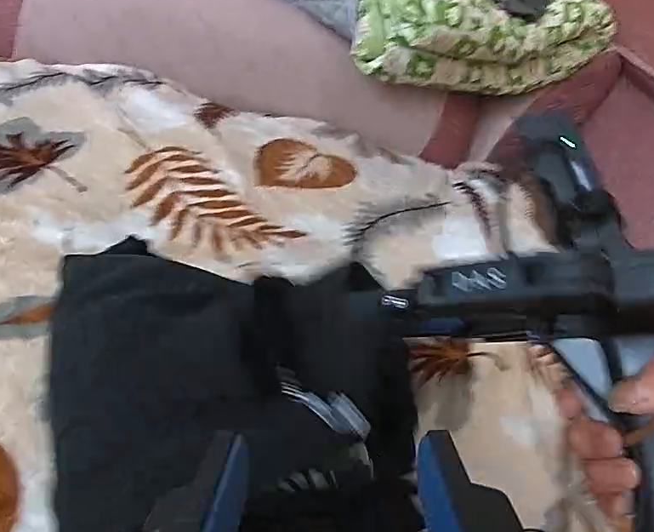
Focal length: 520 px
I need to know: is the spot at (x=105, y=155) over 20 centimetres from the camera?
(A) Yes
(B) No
A
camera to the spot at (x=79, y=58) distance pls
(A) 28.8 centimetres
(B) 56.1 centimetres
B
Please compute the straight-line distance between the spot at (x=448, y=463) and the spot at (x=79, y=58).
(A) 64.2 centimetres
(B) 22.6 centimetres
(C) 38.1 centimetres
A
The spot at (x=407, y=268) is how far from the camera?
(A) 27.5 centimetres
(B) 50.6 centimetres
B
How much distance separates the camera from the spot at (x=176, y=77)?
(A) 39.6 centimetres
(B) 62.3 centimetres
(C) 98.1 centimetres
B
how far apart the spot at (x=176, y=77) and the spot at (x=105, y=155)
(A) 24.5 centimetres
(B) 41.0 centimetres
A
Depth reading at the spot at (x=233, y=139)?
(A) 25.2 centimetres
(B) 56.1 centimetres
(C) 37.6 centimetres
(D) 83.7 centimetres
B
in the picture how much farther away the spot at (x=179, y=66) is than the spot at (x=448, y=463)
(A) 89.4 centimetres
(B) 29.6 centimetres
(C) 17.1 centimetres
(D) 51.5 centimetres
D
